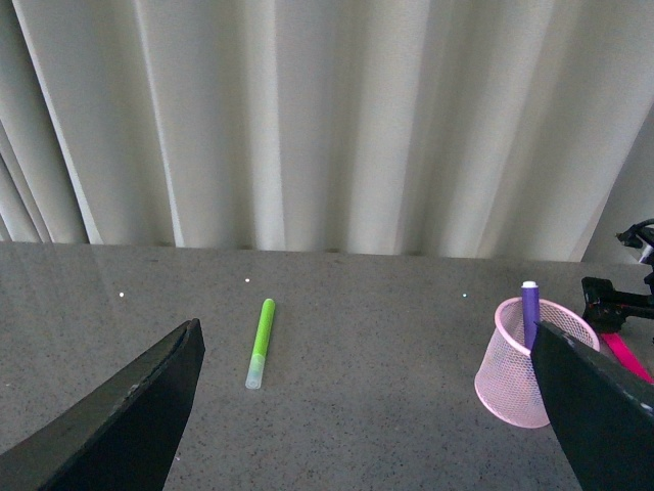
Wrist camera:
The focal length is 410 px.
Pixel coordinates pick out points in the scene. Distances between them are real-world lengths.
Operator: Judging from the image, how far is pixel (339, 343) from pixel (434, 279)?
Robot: ~202 millimeters
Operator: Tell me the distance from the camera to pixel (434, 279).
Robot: ~609 millimeters
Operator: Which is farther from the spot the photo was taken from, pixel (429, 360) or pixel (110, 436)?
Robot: Pixel (429, 360)
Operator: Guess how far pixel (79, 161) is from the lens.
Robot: ~558 millimeters
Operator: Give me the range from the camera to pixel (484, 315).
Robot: ~543 millimeters
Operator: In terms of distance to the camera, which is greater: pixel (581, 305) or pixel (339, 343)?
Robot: Pixel (581, 305)
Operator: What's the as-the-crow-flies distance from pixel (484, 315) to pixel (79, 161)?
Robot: ~592 millimeters
